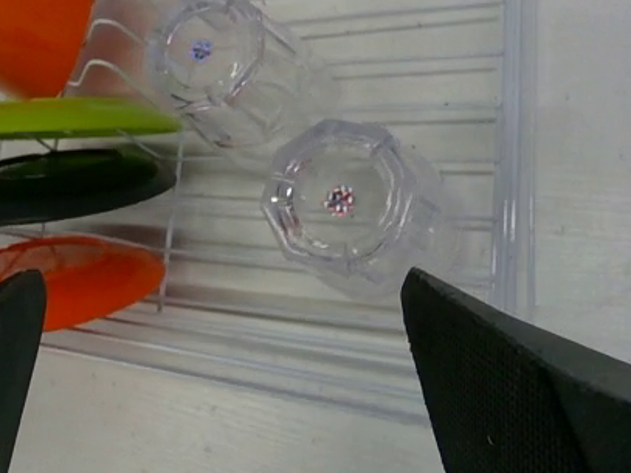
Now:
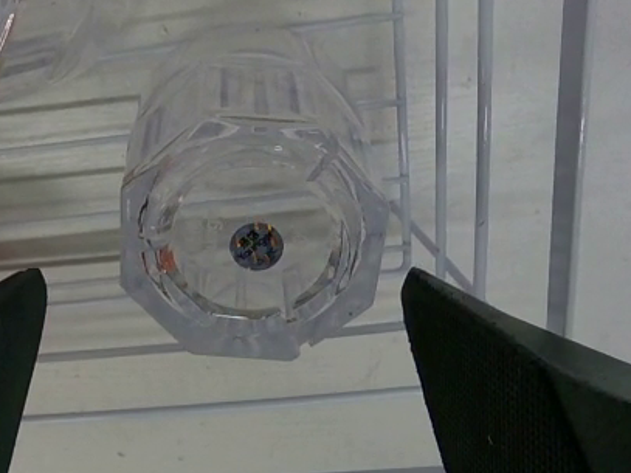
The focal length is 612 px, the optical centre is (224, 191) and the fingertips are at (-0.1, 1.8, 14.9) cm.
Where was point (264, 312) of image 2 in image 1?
[338, 243]
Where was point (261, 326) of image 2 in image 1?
[337, 252]
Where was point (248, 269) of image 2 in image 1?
[334, 214]
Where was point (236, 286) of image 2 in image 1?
[326, 225]
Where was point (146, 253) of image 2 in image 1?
[279, 189]
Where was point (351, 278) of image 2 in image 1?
[393, 239]
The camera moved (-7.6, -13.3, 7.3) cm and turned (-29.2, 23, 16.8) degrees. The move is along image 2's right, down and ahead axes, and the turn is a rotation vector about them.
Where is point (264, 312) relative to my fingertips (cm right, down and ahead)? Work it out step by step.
Match in image 1: (338, 243)
Lens distortion: small
Corrected for the turn = (338, 243) rotated by (29.2, -23, -16.8) degrees = (46, -88)
Shift in y = -88 − 312 = -400 px
Pixels from centre = -88 − 191 = -279 px
Depth = (focal length × move down − pixels from centre × move ahead) / shift = (612 × (-13.3) − (-279) × 7.3) / (-400) = (-8139.6 − (-2036.7)) / (-400) = -6102.9 / (-400) = 15.3 cm
Right of the camera = (x − centre x) × depth / focal length = (264 − 224) × 15.3 / 612 = 1.0 cm
Down from the camera = (y − centre y) × depth / focal length = (312 − 191) × 15.3 / 612 = 3.0 cm
From the fingertips = (right, down, depth) − fingertips = (1.0, 3.0, 15.3) − (-0.1, 1.8, 14.9) = (1.1, 1.2, 0.4) cm
Would the fingertips close on that exact spot? yes
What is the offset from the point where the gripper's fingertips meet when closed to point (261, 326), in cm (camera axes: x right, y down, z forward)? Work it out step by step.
Match in image 1: (337, 252)
Lens distortion: small
Corrected for the turn = (337, 252) rotated by (29.2, -23, -16.8) degrees = (48, -77)
Shift in y = -77 − 326 = -403 px
Pixels from centre = -77 − 191 = -268 px
Depth = (focal length × move down − pixels from centre × move ahead) / shift = (612 × (-13.3) − (-268) × 7.3) / (-403) = (-8139.6 − (-1956.4)) / (-403) = -6183.2 / (-403) = 15.3 cm
Right of the camera = (x − centre x) × depth / focal length = (261 − 224) × 15.3 / 612 = 0.9 cm
Down from the camera = (y − centre y) × depth / focal length = (326 − 191) × 15.3 / 612 = 3.4 cm
From the fingertips = (right, down, depth) − fingertips = (0.9, 3.4, 15.3) − (-0.1, 1.8, 14.9) = (1.0, 1.6, 0.4) cm
Would the fingertips close on that exact spot? maybe
